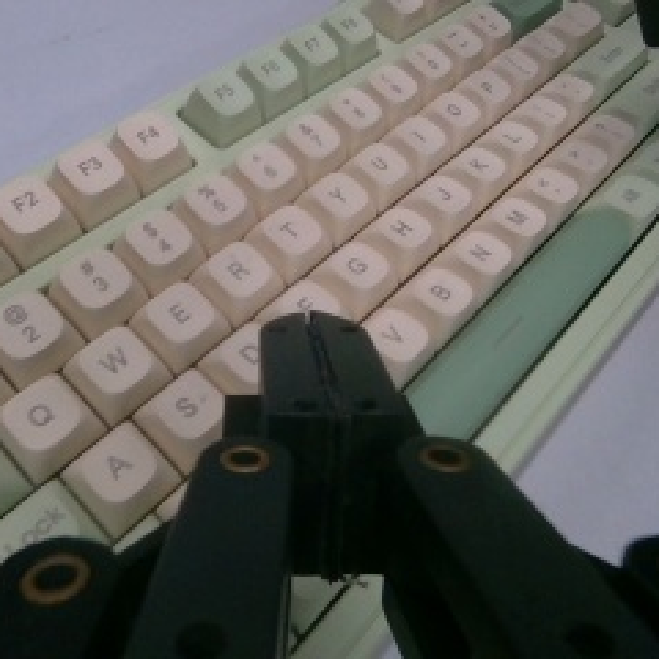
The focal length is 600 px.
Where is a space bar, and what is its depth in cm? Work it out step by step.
Position in the image: (503, 339)
Opposite edges: (498, 297), (549, 344)
Size in pixels = √((549 − 498)² + (344 − 297)²) = 69 px
Real size ≈ 1.6 cm
Distance from the camera = focal length × real size ÷ size in pixels = 600 × 1.6 ÷ 69 = 13.9 cm
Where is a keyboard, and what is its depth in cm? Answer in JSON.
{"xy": [448, 171], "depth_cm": 17.5}
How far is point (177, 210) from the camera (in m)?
0.154
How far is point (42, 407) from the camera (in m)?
0.124
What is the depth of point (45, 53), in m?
0.241
